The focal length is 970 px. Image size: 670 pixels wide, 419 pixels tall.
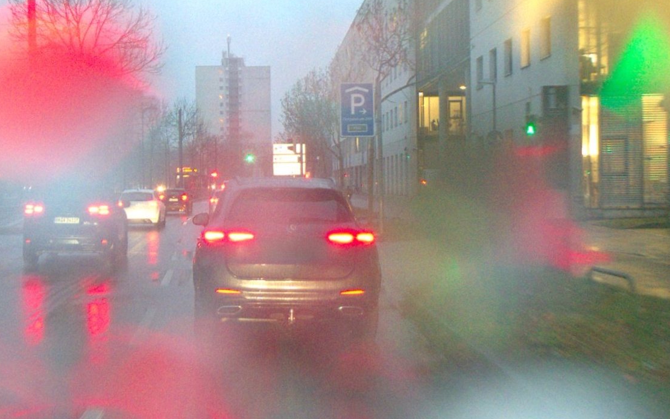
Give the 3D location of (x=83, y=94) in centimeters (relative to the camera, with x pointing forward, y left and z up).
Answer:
(4461, 1169, 509)

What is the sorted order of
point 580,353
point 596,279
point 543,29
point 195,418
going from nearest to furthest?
1. point 580,353
2. point 195,418
3. point 596,279
4. point 543,29

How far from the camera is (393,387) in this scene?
8.74m

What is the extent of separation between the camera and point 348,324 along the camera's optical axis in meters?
8.80

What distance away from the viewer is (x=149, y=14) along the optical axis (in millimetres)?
45670

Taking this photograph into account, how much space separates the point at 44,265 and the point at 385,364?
11.4 meters

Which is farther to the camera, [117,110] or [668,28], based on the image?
[117,110]

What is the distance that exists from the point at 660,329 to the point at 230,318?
3.77 metres

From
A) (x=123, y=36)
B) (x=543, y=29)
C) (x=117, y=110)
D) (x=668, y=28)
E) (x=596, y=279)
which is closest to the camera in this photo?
(x=596, y=279)

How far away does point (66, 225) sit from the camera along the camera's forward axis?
60.5 feet

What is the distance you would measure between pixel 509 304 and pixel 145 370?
4134mm

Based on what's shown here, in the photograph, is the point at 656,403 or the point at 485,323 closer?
the point at 656,403

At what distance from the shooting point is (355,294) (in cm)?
883

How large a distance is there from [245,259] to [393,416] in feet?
6.13

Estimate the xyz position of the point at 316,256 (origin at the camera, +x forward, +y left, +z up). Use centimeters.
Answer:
(882, 16, -41)

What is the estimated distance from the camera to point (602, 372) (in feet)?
23.2

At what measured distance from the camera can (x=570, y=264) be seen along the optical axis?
47.4 ft

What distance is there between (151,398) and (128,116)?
51.3m

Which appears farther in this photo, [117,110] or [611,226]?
[117,110]

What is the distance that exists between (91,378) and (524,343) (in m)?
3.65

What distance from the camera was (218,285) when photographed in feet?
28.5

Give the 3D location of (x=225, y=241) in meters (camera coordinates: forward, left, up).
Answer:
(8.74, 0.99, -0.27)

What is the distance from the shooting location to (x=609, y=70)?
107 feet
